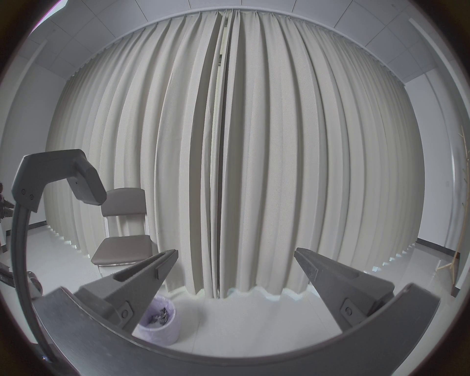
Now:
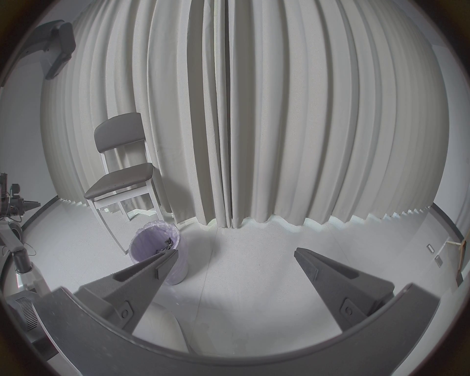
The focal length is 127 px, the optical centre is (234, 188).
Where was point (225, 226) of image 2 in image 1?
[212, 297]
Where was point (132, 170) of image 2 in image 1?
[132, 242]
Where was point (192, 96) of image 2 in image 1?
[191, 197]
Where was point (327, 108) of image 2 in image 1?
[296, 207]
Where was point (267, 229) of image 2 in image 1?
[249, 298]
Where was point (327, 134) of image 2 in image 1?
[297, 225]
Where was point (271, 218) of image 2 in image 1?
[253, 288]
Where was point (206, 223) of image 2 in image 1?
[195, 293]
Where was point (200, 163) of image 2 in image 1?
[193, 247]
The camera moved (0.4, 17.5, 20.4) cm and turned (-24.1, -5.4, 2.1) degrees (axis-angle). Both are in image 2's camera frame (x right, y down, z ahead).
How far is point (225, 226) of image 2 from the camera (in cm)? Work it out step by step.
In image 1: (212, 297)
Lens distortion: too large to triangulate
Depth by eye ≈ 80.6 cm
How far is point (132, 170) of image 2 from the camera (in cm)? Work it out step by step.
In image 1: (132, 242)
Lens distortion: too large to triangulate
Depth by eye ≈ 62.8 cm
